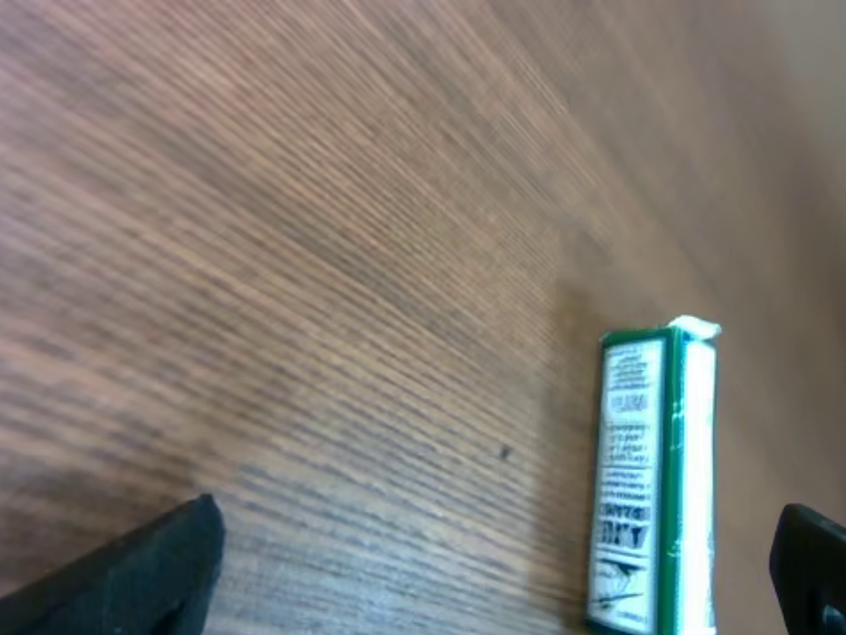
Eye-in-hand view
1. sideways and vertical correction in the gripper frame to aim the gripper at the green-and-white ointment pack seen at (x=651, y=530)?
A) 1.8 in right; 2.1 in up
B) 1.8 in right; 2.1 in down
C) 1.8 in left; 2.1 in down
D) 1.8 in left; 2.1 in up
B
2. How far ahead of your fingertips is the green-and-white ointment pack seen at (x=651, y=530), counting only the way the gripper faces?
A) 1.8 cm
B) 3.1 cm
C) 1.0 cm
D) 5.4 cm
D
